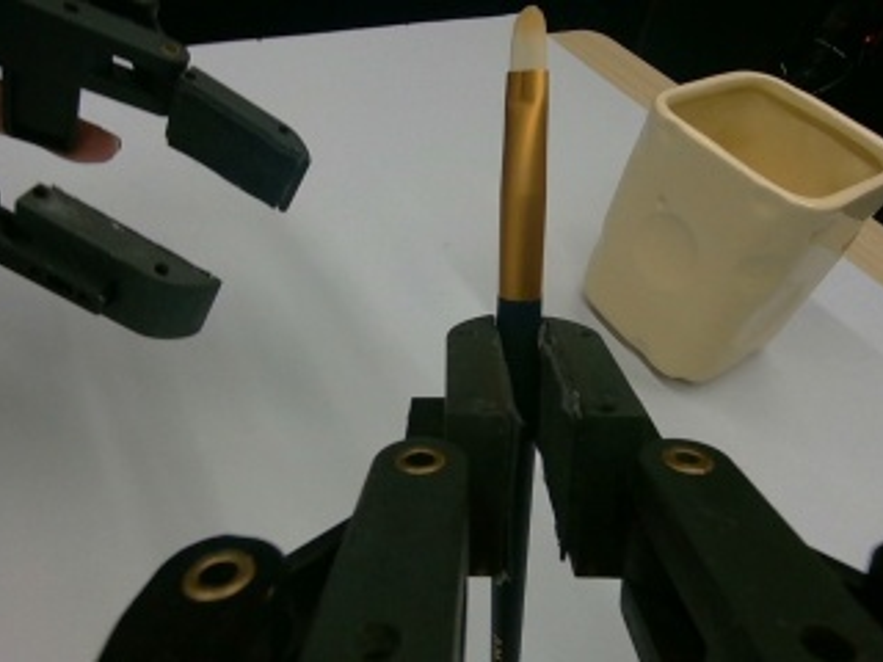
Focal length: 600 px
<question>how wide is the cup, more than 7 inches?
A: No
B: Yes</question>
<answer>A</answer>
